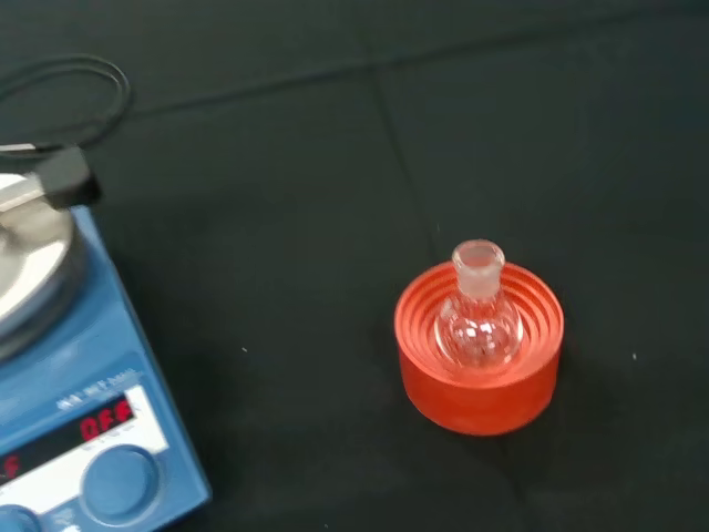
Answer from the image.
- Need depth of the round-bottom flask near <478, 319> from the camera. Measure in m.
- 0.374 meters.
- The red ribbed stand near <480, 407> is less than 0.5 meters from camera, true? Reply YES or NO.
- YES.
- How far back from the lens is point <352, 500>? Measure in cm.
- 37.6 centimeters.
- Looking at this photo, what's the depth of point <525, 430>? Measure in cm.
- 39.1 centimeters.
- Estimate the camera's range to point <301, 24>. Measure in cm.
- 71.1 centimeters.
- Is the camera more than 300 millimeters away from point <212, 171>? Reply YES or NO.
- YES.
